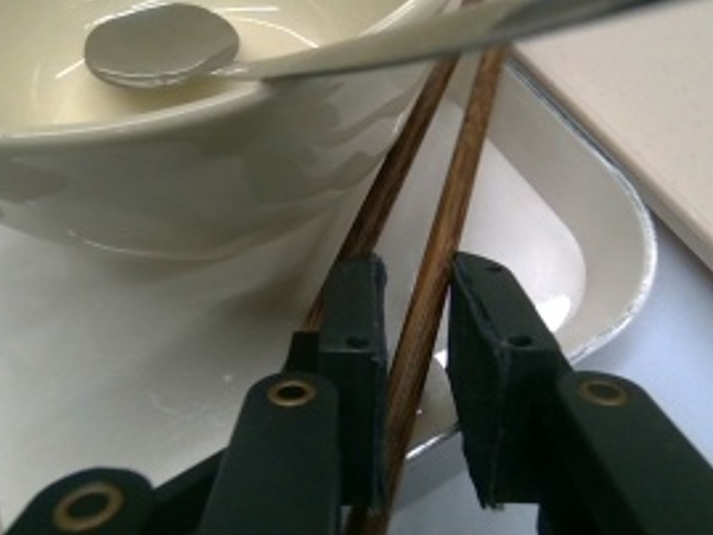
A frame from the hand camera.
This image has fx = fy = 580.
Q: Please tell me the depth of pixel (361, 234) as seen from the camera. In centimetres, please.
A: 12.7 centimetres
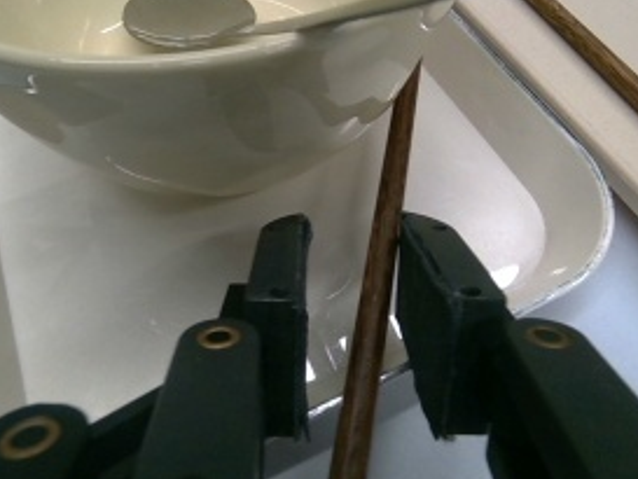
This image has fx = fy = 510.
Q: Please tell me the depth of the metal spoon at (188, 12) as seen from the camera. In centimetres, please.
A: 14.0 centimetres
